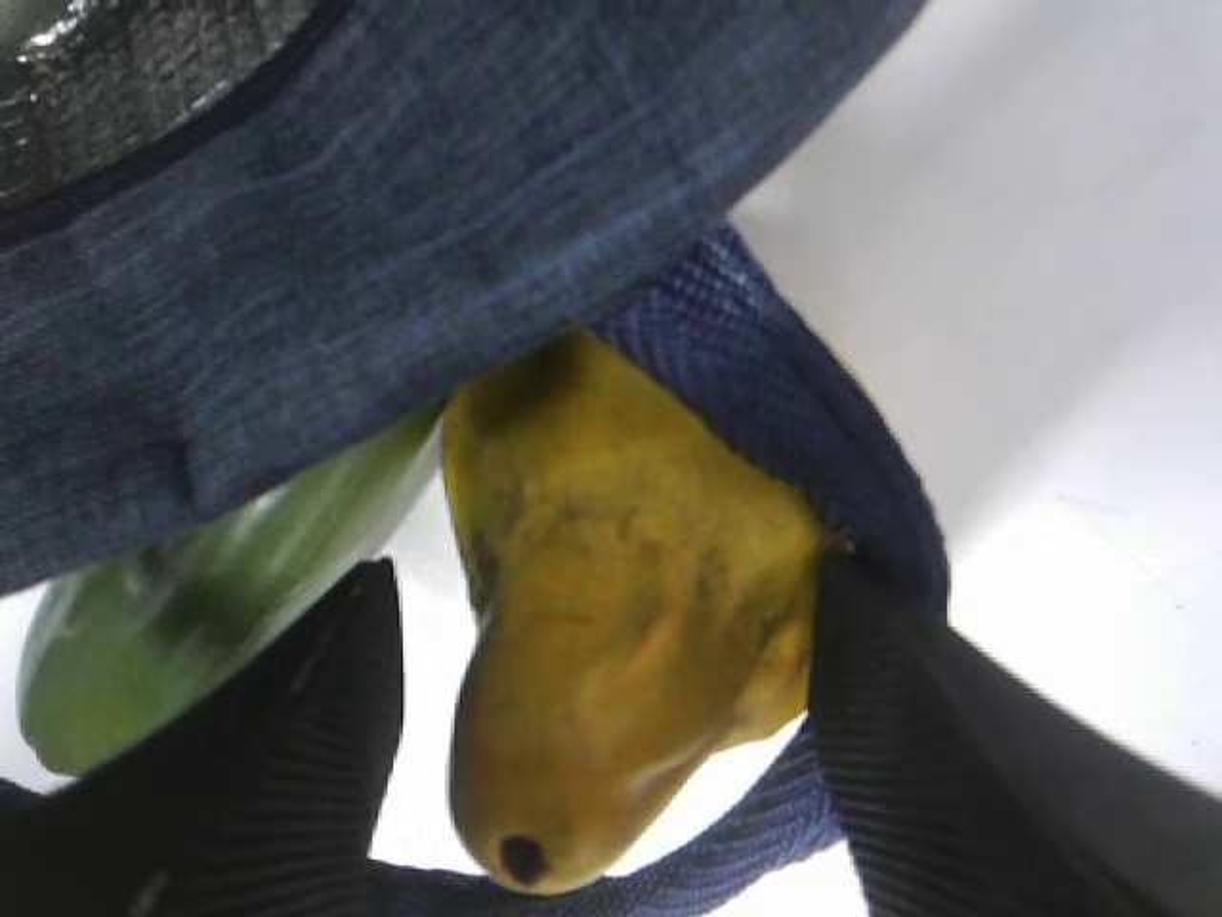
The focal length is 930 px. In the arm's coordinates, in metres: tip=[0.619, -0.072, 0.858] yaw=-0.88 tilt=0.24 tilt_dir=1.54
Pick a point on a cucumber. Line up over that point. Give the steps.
Cucumber: pixel (134, 635)
Going straight down, the gripper lands at: (606, 620)
Gap right in the image ≈ -0.063 m
Gap up in the image ≈ -0.004 m
Image right, in the arm's axes = (cos(yaw), sin(yaw)) = (cos(-0.88), sin(-0.88)) = (0.637, -0.771)
Image up, in the arm's axes = (-sin(yaw), cos(yaw)) = (0.771, 0.637)
Move = gap right * image right + gap up * image up = -0.063 * (0.637, -0.771) + (-0.004) * (0.771, 0.637) = (-0.043, 0.046) m
Target = tip + move = (0.619, -0.072) + (-0.043, 0.046) = (0.576, -0.026) m
Distance to move = sqrt((-0.043)^2 + 0.046^2) = 0.063 m
Lined up already (within 0.02 m)? 0.063 >= 0.02, so no
